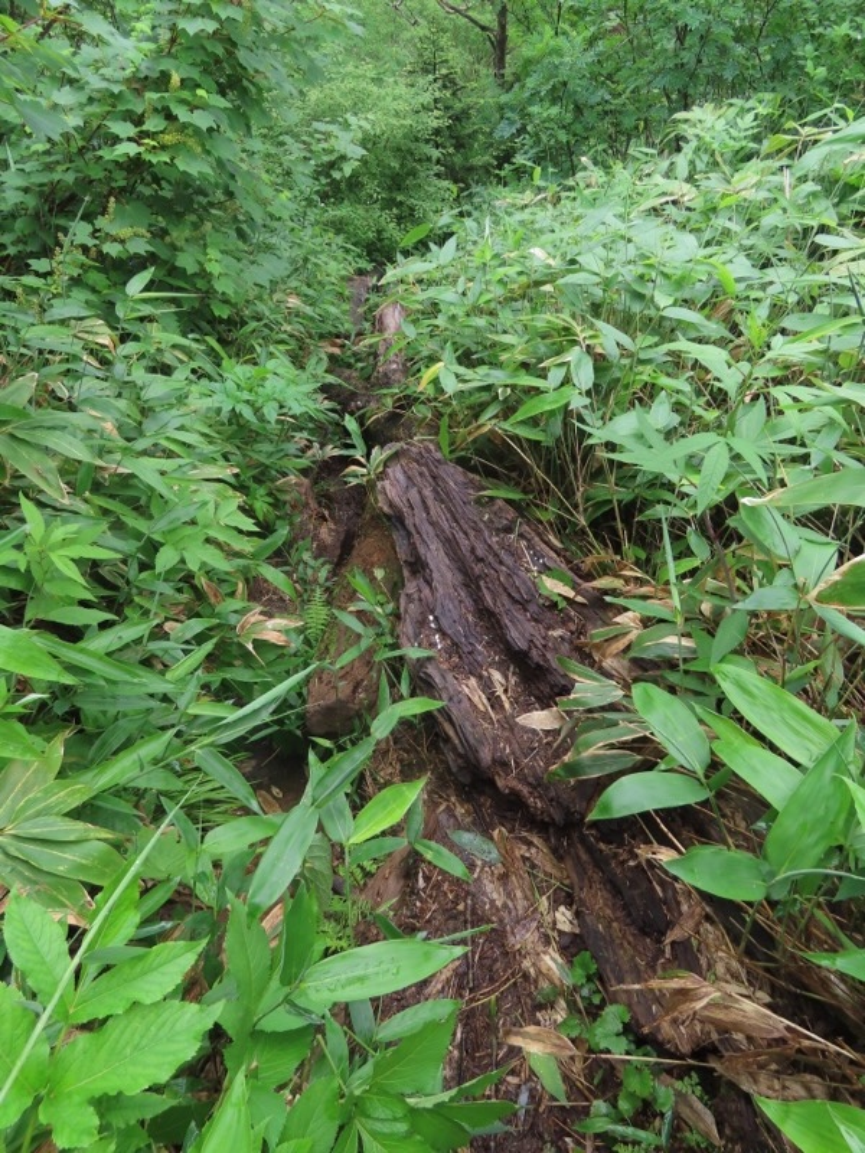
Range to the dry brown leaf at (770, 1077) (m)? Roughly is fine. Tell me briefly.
Roughly 0.9 meters from the viewpoint.
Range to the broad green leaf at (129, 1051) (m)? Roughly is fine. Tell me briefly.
Roughly 0.6 meters from the viewpoint.
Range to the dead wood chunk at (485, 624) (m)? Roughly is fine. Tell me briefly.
Roughly 1.6 meters from the viewpoint.
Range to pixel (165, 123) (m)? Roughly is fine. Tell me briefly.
Roughly 2.2 meters from the viewpoint.
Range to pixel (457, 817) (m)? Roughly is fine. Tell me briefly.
Roughly 1.4 meters from the viewpoint.
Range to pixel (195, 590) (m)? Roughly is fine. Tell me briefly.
Roughly 1.7 meters from the viewpoint.
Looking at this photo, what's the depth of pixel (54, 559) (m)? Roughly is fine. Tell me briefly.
Depth: 1.2 meters.
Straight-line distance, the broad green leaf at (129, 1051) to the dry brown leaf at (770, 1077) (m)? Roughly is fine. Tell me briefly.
Approximately 0.7 meters.
